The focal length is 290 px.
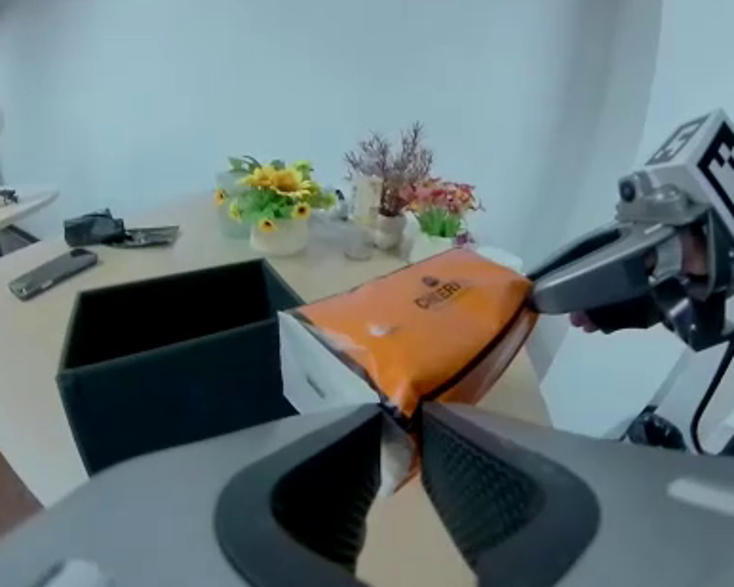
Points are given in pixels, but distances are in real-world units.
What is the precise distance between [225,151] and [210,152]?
8.6 cm

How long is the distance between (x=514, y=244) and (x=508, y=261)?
2.007 ft

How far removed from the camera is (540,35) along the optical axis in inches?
23.88

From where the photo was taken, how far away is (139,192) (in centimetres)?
127.5

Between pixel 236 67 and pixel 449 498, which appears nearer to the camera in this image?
pixel 449 498

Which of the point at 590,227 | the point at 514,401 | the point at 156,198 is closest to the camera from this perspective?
the point at 514,401

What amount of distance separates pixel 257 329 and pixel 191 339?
14.2 centimetres

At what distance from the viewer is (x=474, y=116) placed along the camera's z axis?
0.798 m

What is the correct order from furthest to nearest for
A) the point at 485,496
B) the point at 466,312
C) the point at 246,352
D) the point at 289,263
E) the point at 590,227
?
the point at 590,227 > the point at 289,263 > the point at 246,352 > the point at 466,312 > the point at 485,496

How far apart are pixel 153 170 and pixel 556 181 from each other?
1.779 m

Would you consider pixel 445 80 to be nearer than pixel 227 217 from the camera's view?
No

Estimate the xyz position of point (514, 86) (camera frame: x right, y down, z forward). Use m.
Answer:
(0.465, -0.670, 0.715)

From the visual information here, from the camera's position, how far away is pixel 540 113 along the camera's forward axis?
0.734 m

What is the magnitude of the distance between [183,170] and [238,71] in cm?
51.5

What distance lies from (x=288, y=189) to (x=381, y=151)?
200 mm

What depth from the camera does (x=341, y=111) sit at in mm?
888

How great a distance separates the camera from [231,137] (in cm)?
102.6

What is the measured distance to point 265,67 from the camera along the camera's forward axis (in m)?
0.862

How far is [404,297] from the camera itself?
148 mm

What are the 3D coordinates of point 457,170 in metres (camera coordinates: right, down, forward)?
(0.306, -0.426, 0.898)

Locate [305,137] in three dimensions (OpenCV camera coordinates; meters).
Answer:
(-0.236, -0.566, 0.961)

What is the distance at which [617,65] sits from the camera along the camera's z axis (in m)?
0.558

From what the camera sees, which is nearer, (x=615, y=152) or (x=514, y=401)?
(x=514, y=401)
